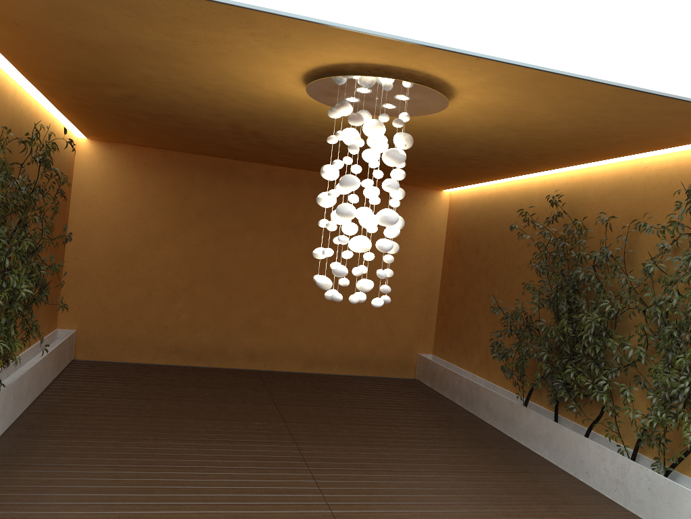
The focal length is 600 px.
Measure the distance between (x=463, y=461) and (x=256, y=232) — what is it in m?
4.56

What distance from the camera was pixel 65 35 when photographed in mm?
3784

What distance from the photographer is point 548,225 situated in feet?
22.3

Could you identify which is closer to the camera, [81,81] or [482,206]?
[81,81]

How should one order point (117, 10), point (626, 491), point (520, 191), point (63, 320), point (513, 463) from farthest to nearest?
point (63, 320) → point (520, 191) → point (513, 463) → point (626, 491) → point (117, 10)

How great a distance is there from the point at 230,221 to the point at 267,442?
3932 mm

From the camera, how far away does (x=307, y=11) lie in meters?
3.08

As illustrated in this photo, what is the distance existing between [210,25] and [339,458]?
3730 mm

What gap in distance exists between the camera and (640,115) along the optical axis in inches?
163

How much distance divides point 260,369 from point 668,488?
18.6 ft

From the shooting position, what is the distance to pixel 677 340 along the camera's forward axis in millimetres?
4521

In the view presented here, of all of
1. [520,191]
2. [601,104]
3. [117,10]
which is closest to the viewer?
[117,10]

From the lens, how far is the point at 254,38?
11.4ft

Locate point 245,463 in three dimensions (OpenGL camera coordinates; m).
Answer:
(-0.82, -1.69, -4.94)

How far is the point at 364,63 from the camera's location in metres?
3.70

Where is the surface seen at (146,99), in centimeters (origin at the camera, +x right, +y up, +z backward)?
(-178, 143, -535)

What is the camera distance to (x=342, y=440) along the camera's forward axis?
231 inches

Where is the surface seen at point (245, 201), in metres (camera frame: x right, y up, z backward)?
(-1.45, 0.85, -8.67)

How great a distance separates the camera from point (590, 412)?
579cm

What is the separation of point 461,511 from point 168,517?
210 cm

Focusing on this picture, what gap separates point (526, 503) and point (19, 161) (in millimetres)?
5351

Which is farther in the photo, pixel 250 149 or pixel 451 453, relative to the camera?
pixel 250 149

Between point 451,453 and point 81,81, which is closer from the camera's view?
point 81,81
